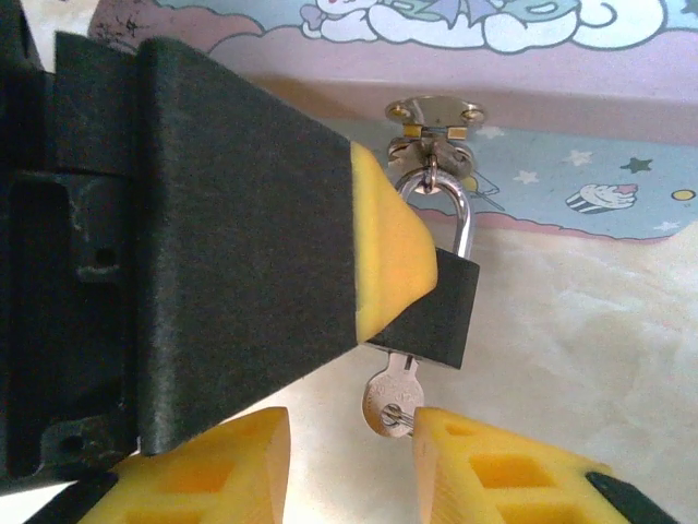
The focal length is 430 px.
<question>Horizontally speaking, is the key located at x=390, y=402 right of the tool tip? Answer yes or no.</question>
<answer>Yes</answer>
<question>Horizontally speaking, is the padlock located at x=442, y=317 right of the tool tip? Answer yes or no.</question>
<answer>Yes</answer>
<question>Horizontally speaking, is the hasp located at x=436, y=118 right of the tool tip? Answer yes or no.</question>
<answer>Yes</answer>
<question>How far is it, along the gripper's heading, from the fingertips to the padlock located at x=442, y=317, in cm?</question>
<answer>Something like 2.2 cm.</answer>
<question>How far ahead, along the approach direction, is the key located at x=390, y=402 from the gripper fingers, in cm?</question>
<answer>That'd be 1.6 cm.</answer>
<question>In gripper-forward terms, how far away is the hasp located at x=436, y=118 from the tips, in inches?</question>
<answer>Estimated 1.4 in.</answer>
